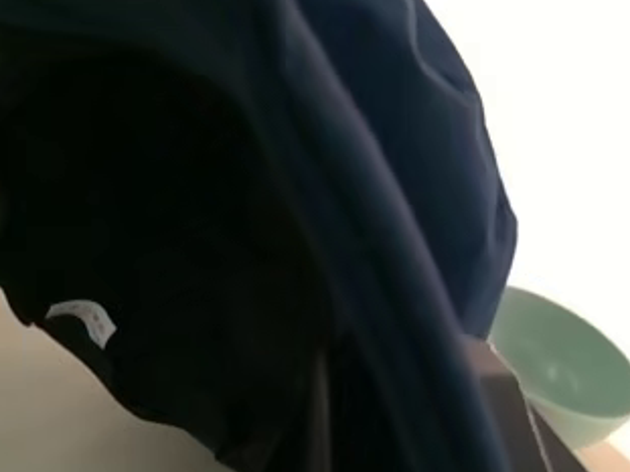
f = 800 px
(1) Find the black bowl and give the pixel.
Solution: There isn't a black bowl in this view.
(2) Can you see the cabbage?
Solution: no
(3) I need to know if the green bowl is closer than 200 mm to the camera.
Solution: no
